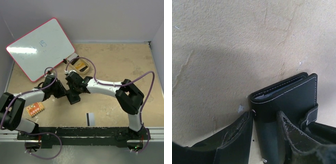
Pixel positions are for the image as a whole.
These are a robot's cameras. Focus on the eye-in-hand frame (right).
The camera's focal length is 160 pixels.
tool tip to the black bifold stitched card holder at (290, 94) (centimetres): 3
